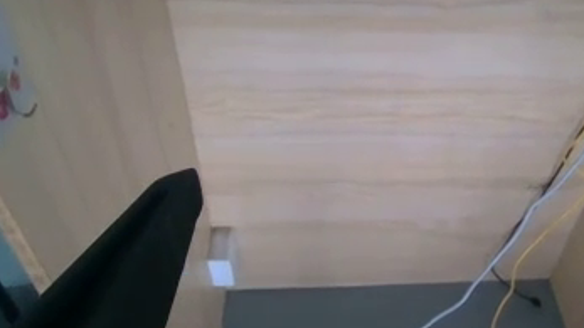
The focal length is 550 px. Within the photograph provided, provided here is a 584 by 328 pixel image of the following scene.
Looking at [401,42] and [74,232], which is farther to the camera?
[401,42]

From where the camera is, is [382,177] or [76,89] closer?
[76,89]

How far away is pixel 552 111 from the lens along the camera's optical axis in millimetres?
939

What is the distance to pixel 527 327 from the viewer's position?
1155mm

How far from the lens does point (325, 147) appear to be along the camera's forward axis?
98.5 cm

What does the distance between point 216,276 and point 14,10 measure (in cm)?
74.0

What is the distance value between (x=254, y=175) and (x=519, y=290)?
66.6 cm

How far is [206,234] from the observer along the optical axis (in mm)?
1060

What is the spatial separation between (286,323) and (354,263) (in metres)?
0.193

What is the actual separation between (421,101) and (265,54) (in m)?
0.265

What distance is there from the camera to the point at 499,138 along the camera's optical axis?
0.979 metres

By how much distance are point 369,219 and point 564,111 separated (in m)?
0.416

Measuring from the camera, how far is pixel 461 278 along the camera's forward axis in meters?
1.243

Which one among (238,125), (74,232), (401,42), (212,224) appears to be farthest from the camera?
(212,224)

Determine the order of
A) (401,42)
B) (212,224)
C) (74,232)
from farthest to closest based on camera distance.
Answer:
(212,224), (401,42), (74,232)

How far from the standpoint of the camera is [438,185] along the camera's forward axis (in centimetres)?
105.2

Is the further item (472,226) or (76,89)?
(472,226)

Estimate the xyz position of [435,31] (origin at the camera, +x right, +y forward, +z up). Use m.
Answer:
(0.216, 0.845, 0.198)

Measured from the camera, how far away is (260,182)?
103.3cm

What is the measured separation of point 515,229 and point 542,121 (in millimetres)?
284

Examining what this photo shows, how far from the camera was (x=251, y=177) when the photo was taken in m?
1.024

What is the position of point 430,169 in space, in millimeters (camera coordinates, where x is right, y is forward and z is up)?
(256, 1022, -12)

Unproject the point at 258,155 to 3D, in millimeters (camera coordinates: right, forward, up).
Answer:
(-54, 993, 10)
